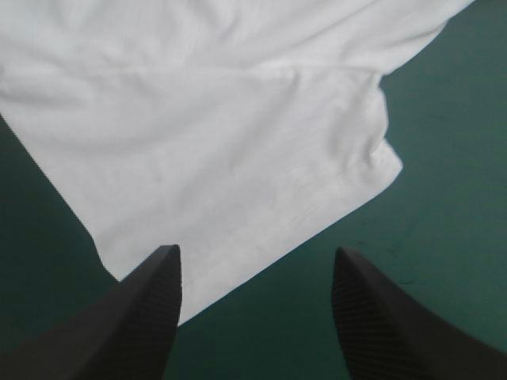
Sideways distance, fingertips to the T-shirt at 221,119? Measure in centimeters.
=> 2.1 cm left
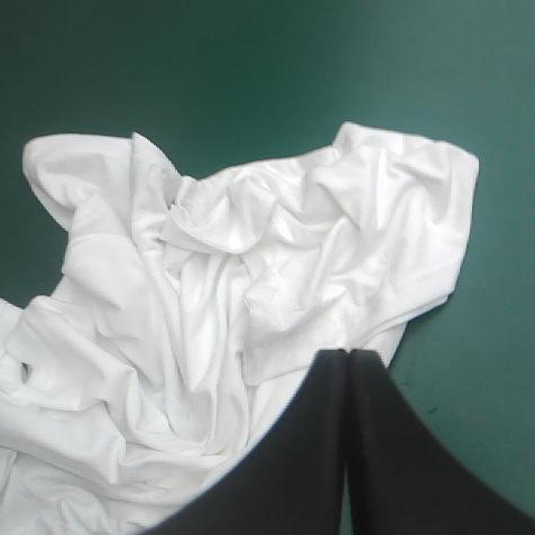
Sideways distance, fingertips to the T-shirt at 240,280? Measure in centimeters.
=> 7.5 cm left
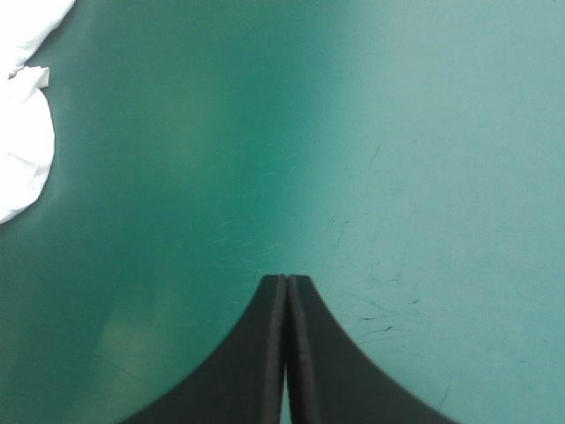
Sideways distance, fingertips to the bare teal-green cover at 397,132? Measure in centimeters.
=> 11.5 cm right
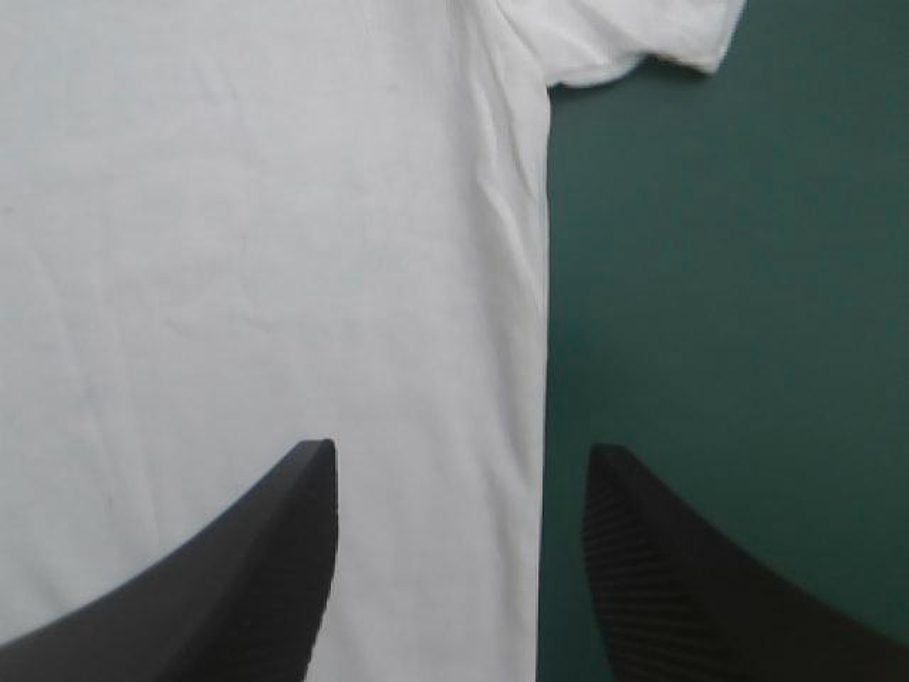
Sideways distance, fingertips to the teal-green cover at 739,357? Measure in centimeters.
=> 9.7 cm right
